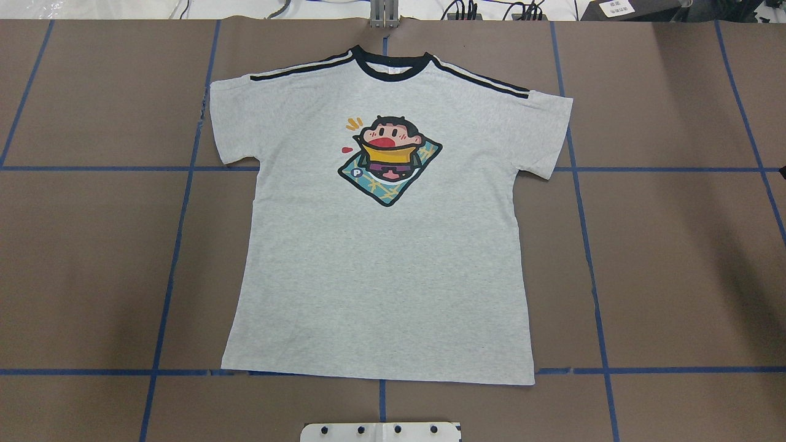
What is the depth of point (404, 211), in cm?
85.6
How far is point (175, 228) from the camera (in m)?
0.851
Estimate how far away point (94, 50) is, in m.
0.997
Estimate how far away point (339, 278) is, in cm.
81.5
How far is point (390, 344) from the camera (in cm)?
77.0
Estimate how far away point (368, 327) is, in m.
0.782
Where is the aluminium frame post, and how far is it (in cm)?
(384, 13), 99.2 cm
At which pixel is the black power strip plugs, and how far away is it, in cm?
(532, 11), 113.1 cm
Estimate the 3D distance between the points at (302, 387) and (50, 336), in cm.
46.0
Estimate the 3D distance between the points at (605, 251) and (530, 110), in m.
0.342
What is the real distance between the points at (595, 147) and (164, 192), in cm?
90.9
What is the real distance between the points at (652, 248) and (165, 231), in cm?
95.9
